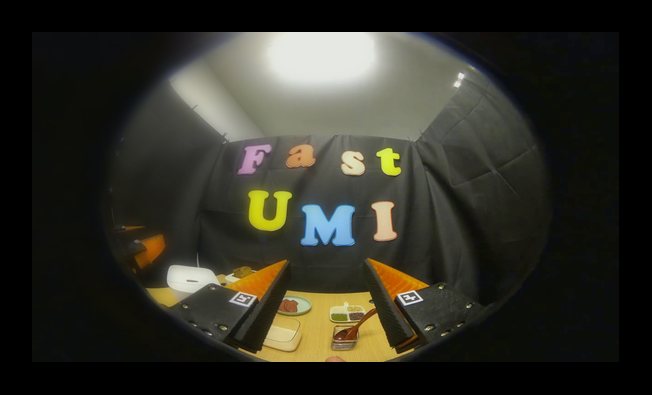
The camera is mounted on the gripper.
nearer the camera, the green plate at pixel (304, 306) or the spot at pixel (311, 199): green plate at pixel (304, 306)
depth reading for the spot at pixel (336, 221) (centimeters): 96.8
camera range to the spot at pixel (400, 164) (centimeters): 114.9
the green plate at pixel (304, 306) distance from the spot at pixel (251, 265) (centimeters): 51.6
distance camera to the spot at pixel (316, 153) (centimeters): 115.4
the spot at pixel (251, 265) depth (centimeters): 82.8
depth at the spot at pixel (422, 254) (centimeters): 77.2
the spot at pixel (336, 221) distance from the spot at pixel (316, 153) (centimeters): 64.2
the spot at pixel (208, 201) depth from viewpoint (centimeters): 90.7
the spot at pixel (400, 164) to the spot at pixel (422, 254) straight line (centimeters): 86.2
